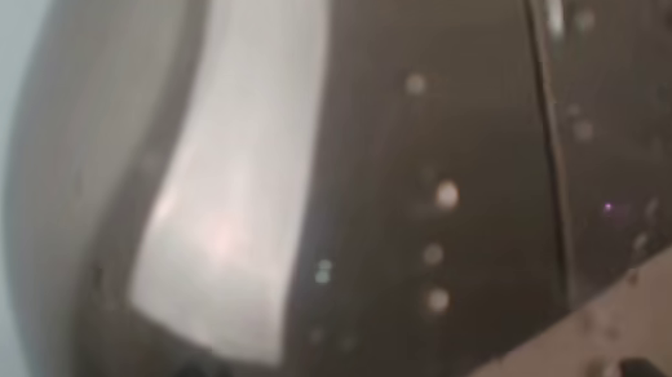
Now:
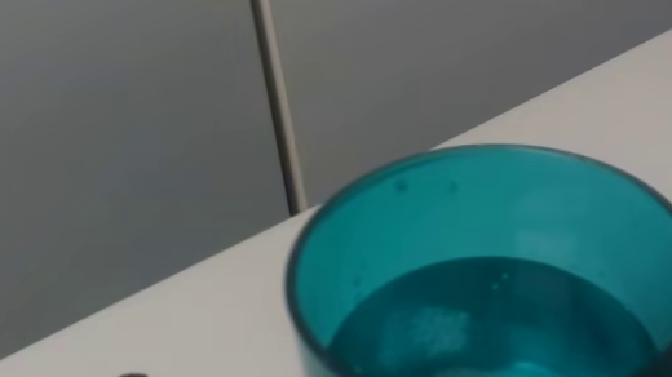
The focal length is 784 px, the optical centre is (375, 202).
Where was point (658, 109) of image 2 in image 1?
out of view
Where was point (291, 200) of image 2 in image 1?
[561, 237]
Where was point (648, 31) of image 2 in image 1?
out of view
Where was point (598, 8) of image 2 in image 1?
out of view
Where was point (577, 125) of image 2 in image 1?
out of view
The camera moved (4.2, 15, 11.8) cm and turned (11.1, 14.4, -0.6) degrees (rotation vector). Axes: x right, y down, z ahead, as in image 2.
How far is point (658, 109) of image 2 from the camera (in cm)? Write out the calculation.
Match in image 1: out of view, so can't triangulate
Estimated depth ≈ 35.9 cm
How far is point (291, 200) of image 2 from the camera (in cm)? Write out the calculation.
Match in image 1: (561, 237)
Lens distortion: small
Corrected for the turn = (561, 237) rotated by (-11.1, -14.4, 0.6) degrees = (361, 391)
Shift in y = 391 - 200 = 191 px
Pixels from centre = 391 - 202 = 189 px
Depth = (focal length × move down - pixels from centre × move ahead) / shift = (784 × 15 - 189 × 11.8) / 191 = (11760 - 2230.2) / 191 = 9529.8 / 191 = 49.9 cm
